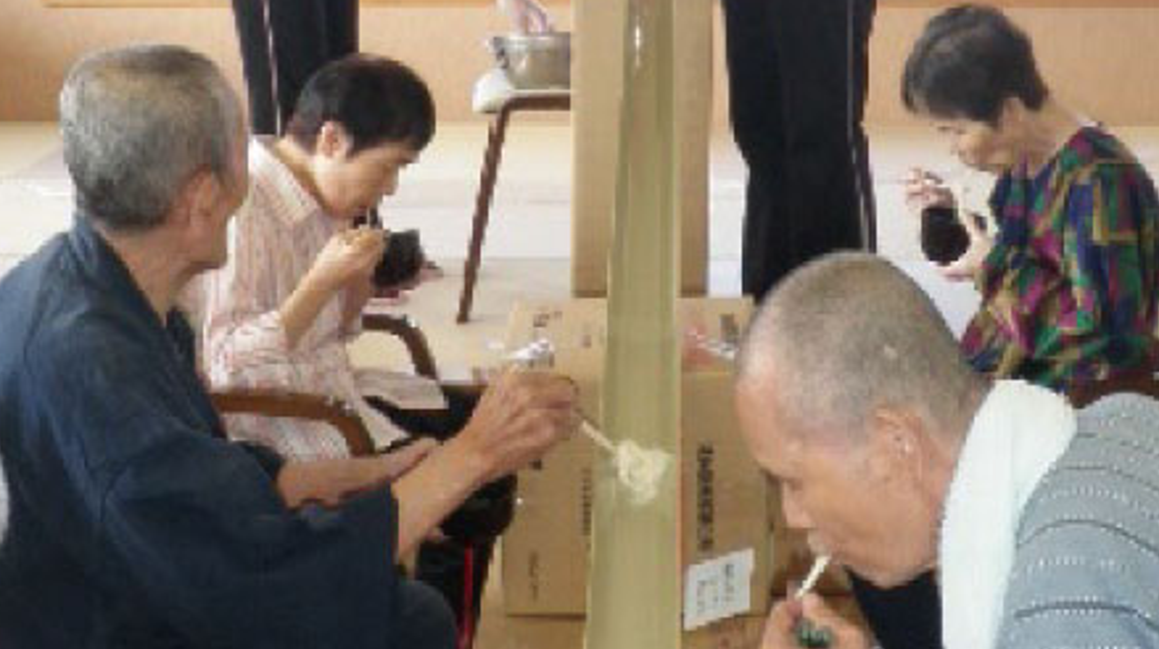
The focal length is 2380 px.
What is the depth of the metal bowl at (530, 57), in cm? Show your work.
Edge pixels: (492, 58), (572, 58)
Real span ≈ 15.2 cm
Span in pixels = 572 − 492 = 80 px
Distance = focal length × real span ÷ span in pixels = 2380 × 15.2 ÷ 80 = 452.2 cm
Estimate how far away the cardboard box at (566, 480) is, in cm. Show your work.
Edge pixels: (685, 299), (685, 630)
Real span ≈ 35.9 cm
Span in pixels = 630 − 299 = 331 px
Distance = focal length × real span ÷ span in pixels = 2380 × 35.9 ÷ 331 = 258.1 cm
